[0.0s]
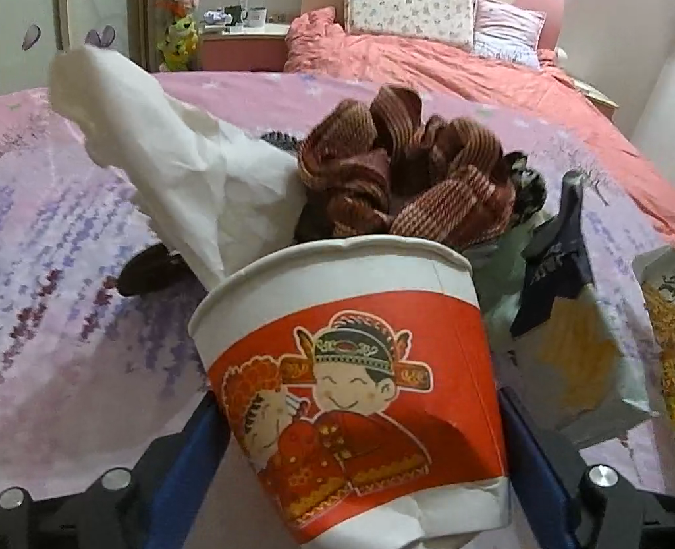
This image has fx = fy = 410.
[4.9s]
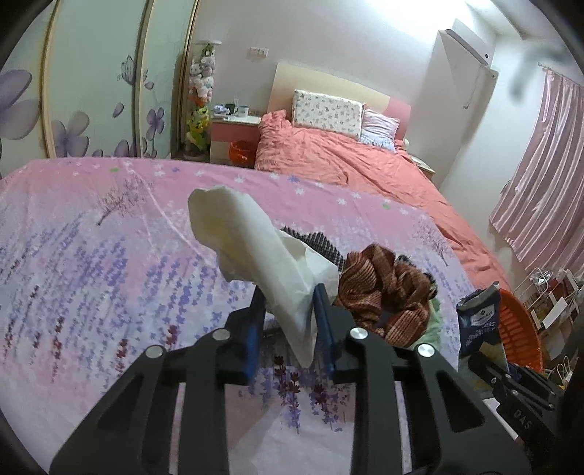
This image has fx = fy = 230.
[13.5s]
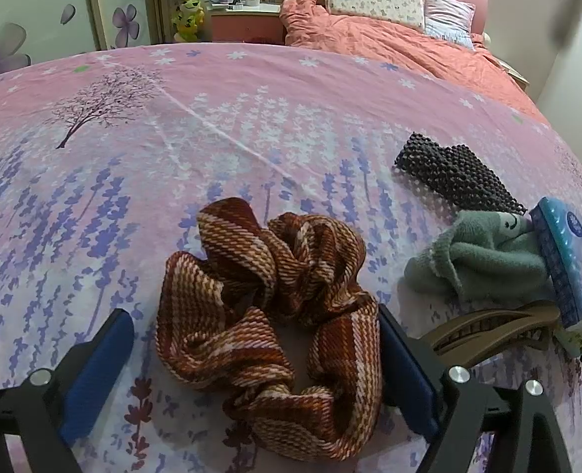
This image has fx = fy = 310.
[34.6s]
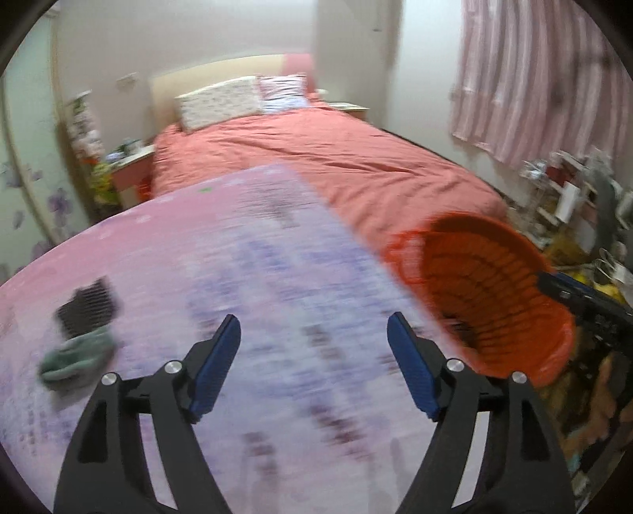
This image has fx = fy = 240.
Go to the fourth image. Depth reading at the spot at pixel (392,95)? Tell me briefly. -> Estimated at 2421 millimeters.
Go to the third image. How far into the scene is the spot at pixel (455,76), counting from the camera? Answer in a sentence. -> I'd say 1125 millimeters.
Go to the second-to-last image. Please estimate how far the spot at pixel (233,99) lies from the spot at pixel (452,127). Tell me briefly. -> Close to 198 millimeters.
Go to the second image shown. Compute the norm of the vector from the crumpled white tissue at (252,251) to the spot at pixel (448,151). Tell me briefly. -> roughly 3319 millimeters
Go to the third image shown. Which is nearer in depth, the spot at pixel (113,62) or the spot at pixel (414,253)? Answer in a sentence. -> That's the spot at pixel (414,253).
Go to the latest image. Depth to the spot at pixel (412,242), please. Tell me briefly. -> 267 millimeters.
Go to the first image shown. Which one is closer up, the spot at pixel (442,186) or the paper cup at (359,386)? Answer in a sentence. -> The paper cup at (359,386) is in front.
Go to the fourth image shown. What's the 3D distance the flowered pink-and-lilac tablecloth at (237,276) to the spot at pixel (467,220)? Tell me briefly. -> Somewhere around 327 millimeters.
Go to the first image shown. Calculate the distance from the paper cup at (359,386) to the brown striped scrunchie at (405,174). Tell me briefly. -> Around 103 millimeters.
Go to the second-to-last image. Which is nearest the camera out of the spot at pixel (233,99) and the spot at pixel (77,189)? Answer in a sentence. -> The spot at pixel (77,189) is closer.
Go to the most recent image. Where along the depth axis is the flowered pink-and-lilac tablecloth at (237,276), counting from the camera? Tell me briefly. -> Around 219 millimeters.
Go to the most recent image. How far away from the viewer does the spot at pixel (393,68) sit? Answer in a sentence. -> I'd estimate 2187 millimeters.
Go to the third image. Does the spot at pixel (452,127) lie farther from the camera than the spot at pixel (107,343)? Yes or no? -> Yes.
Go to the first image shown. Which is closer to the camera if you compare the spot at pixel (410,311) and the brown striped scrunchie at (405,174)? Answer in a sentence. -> The spot at pixel (410,311) is closer.
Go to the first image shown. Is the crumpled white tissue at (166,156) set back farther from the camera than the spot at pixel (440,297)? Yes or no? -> Yes.
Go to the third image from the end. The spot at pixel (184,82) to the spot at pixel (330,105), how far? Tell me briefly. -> ~1361 millimeters
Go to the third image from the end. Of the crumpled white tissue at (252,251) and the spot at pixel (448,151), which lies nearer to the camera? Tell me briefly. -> Going with the crumpled white tissue at (252,251).
